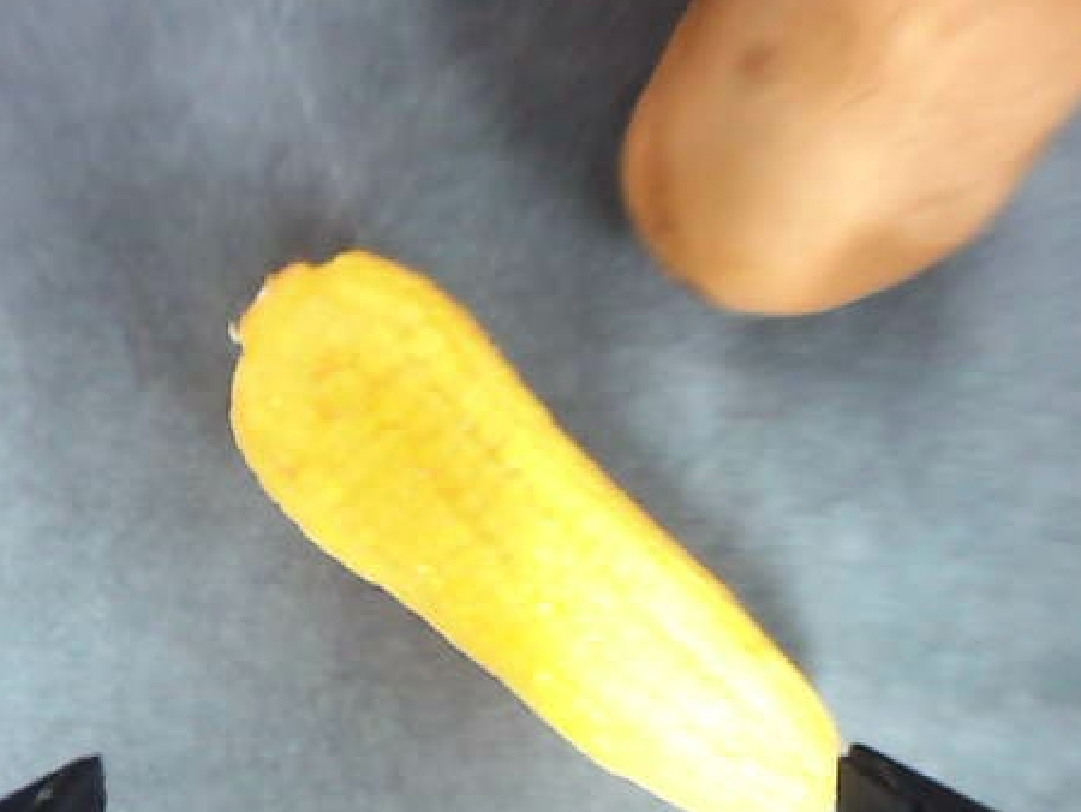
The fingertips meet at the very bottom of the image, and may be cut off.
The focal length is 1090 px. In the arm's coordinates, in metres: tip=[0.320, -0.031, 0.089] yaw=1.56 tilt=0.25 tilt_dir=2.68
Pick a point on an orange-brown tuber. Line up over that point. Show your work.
Orange-brown tuber: at (853, 130)
Where the gripper would land: (429, 652)
Offset right in the picture: about 0.057 m
Offset up in the picture: about 0.084 m
Picture right, in the arm's axes = (cos(yaw), sin(yaw)) = (cos(1.56), sin(1.56)) = (0.011, 1.000)
Picture up, in the arm's axes = (-sin(yaw), cos(yaw)) = (-1.000, 0.011)
Move = offset right * picture right + offset up * picture up = 0.057 * (0.011, 1.000) + 0.084 * (-1.000, 0.011) = (-0.083, 0.058) m
Target = tip + move = (0.320, -0.031) + (-0.083, 0.058) = (0.237, 0.027) m
Length of the move = sqrt((-0.083)^2 + 0.058^2) = 0.101 m
Lined up to begin with (within 0.02 m)? 0.101 >= 0.02, so no
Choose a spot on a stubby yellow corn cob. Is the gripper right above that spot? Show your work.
Stubby yellow corn cob: at (517, 539)
Where the gripper would land: (429, 652)
Offset right in the picture: about 0.012 m
Offset up in the picture: about 0.026 m
Picture right, in the arm's axes = (cos(yaw), sin(yaw)) = (cos(1.56), sin(1.56)) = (0.011, 1.000)
Picture up, in the arm's axes = (-sin(yaw), cos(yaw)) = (-1.000, 0.011)
Move = offset right * picture right + offset up * picture up = 0.012 * (0.011, 1.000) + 0.026 * (-1.000, 0.011) = (-0.026, 0.012) m
Target = tip + move = (0.320, -0.031) + (-0.026, 0.012) = (0.294, -0.019) m
Length of the move = sqrt((-0.026)^2 + 0.012^2) = 0.029 m
Lined up (within 0.02 m)? 0.029 >= 0.02, so no
